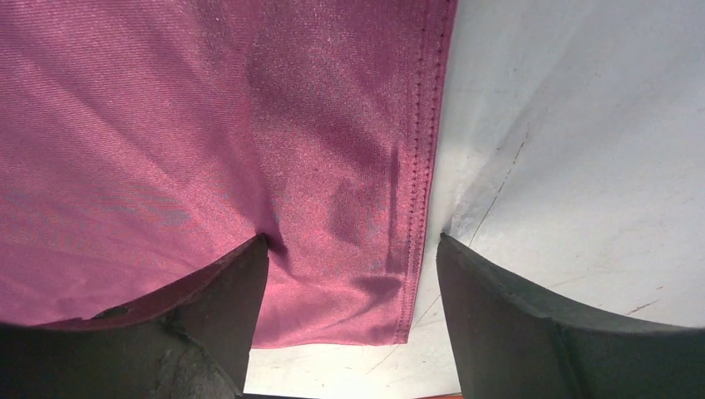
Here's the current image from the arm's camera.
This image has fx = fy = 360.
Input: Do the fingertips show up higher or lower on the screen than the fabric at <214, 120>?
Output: Lower
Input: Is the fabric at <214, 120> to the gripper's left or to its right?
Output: Left
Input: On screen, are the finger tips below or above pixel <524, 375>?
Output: Above
